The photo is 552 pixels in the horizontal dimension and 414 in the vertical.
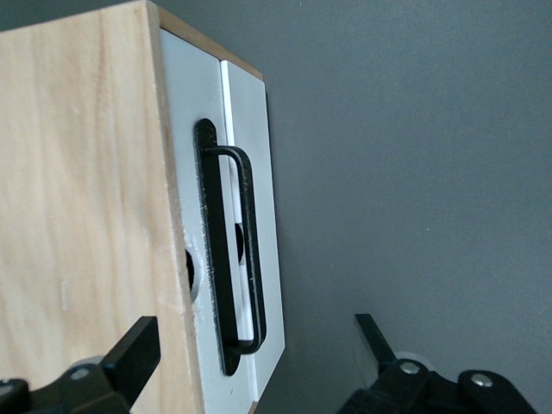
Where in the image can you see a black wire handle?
(246, 250)

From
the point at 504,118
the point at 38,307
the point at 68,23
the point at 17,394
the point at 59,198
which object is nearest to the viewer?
the point at 17,394

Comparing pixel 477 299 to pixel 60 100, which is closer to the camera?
pixel 60 100

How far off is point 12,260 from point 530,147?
1.537ft

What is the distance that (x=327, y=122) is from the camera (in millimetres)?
374

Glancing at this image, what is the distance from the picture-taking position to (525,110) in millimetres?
320

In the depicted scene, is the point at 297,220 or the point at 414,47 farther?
the point at 297,220

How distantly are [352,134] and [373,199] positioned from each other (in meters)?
0.077

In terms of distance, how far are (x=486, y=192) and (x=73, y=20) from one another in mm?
380

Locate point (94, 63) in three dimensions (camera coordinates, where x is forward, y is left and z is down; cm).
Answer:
(20.4, 11.4, -9.1)

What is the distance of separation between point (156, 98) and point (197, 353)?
17.2 centimetres

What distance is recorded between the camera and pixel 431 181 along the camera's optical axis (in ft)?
1.162

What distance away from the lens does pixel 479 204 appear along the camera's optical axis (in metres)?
0.345

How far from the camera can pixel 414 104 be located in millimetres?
346

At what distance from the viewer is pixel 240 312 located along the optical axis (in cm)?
27.9

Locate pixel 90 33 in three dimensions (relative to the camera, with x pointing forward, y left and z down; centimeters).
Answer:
(20.1, 11.4, -10.8)

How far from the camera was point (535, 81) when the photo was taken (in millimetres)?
314

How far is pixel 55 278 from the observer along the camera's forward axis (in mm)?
246
